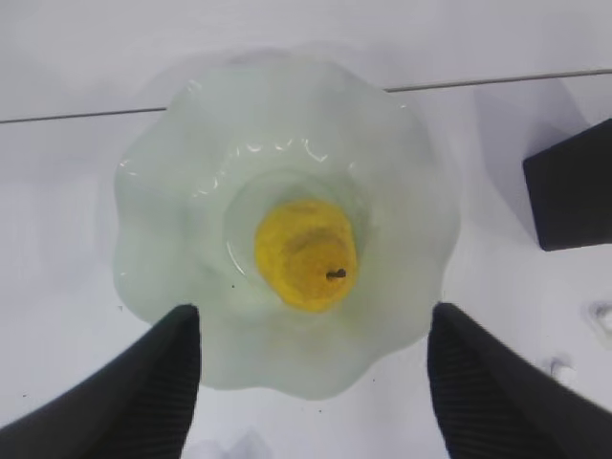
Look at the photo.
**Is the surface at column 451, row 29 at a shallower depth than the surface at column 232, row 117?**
No.

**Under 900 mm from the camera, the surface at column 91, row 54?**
Yes.

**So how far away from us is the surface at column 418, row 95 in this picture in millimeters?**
383 mm.

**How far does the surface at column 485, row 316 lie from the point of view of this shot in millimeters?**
360 mm.

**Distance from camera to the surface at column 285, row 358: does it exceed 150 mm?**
Yes.

